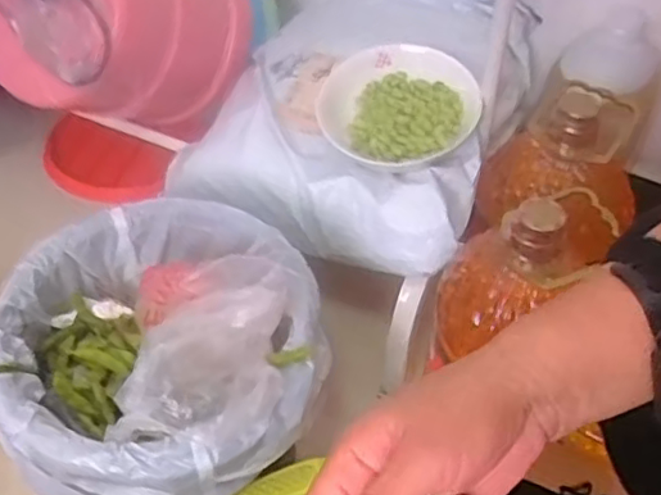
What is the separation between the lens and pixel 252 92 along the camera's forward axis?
2.889ft

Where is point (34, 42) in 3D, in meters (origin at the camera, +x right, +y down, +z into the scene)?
(-0.340, -0.234, 0.830)

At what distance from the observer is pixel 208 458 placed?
1.748 feet

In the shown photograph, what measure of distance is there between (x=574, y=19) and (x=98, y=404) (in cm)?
80.9

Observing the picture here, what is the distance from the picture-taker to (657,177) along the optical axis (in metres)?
1.077

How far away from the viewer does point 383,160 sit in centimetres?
80.1

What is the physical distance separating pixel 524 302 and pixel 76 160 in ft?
2.892

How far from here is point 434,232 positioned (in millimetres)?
726

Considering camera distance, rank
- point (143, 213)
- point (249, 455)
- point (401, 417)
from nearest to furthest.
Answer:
point (401, 417) → point (249, 455) → point (143, 213)

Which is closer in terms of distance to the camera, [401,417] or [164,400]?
[401,417]

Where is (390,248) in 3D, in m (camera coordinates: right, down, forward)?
(0.063, 0.001, 0.759)

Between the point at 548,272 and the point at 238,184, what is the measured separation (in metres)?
0.381

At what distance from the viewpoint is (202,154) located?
34.04 inches

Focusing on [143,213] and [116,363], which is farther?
[143,213]

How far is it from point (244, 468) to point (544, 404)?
1.034 ft

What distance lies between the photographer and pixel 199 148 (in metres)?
0.869

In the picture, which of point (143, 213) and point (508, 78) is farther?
point (508, 78)

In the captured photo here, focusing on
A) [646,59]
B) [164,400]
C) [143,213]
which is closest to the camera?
[164,400]

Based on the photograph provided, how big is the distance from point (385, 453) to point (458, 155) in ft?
1.794

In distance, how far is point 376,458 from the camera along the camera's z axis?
0.308 meters

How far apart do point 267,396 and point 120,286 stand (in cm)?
27.7

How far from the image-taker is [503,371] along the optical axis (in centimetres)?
31.4

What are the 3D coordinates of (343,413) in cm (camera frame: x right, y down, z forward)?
(1.9, 24.8, 107.5)
